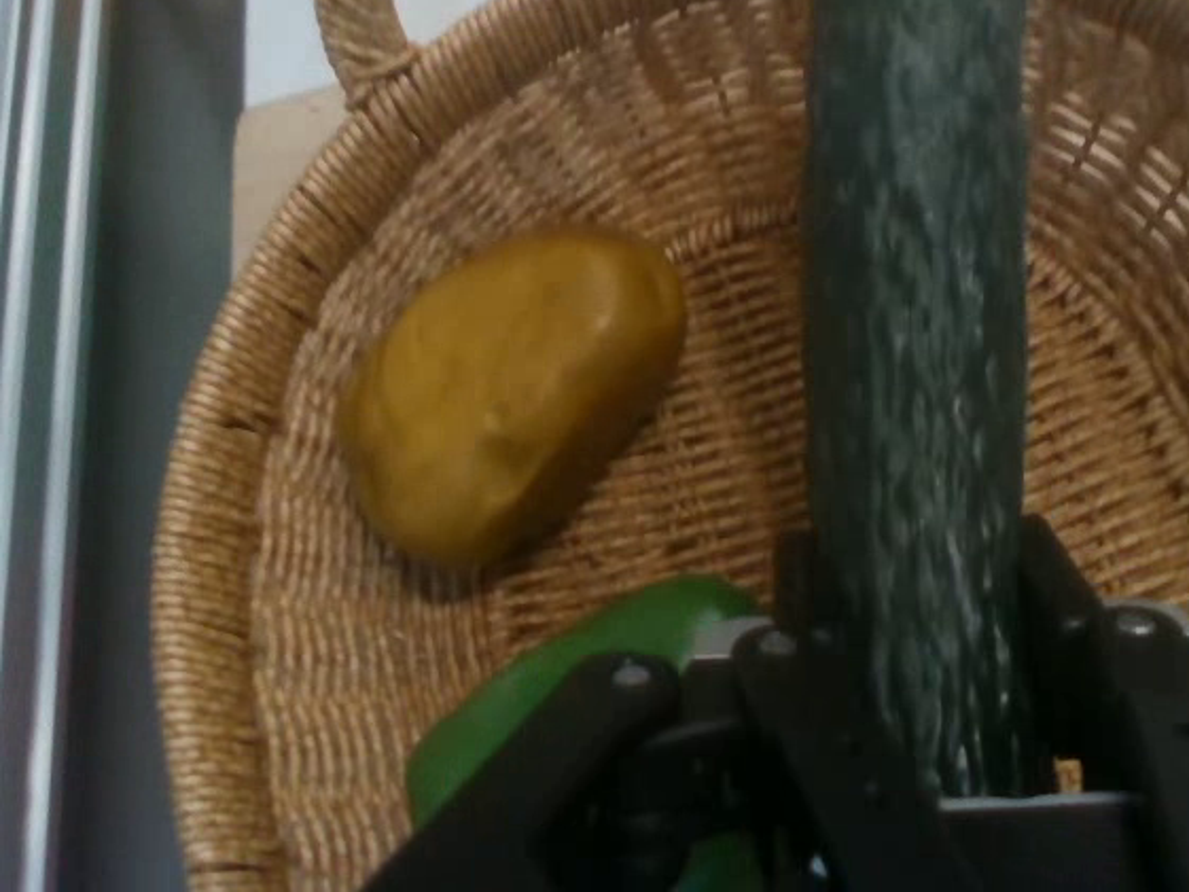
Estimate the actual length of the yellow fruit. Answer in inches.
4 inches.
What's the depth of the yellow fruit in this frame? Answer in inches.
11 inches.
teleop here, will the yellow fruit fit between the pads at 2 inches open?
No.
